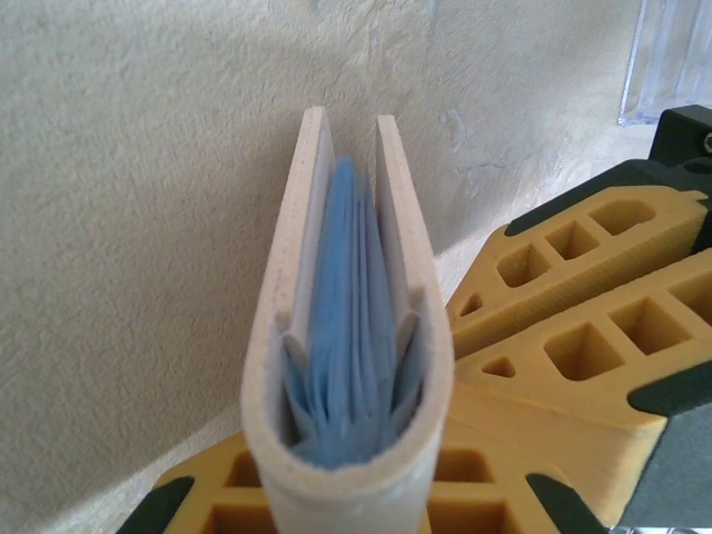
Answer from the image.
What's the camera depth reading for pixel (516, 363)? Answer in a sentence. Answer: It's 8.0 cm away.
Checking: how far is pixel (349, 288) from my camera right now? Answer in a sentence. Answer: That's 7.2 cm.
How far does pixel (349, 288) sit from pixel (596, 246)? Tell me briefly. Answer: 5.7 cm
